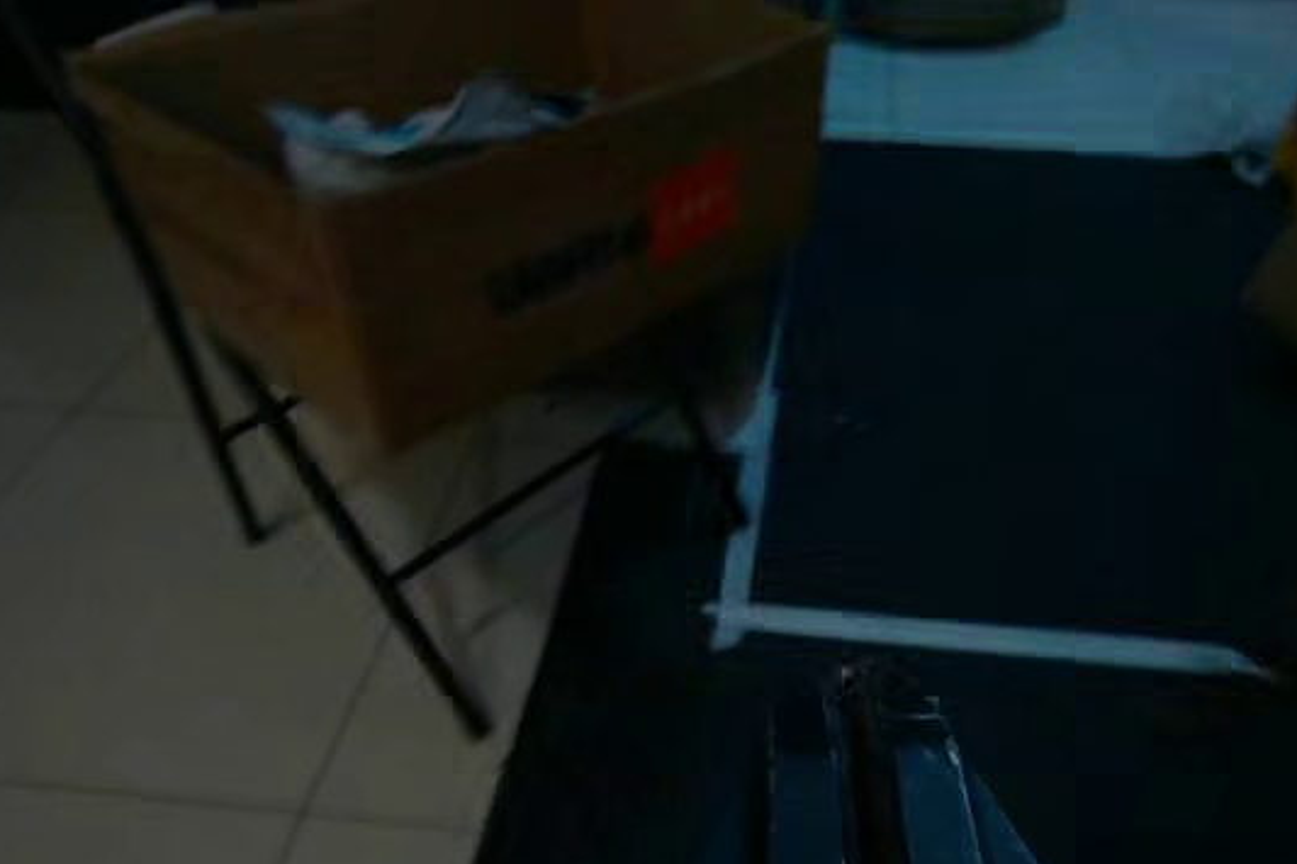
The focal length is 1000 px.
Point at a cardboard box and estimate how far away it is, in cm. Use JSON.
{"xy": [427, 298], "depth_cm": 61.9}
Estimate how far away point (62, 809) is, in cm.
91.9
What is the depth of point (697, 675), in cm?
102.0
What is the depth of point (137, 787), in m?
0.94
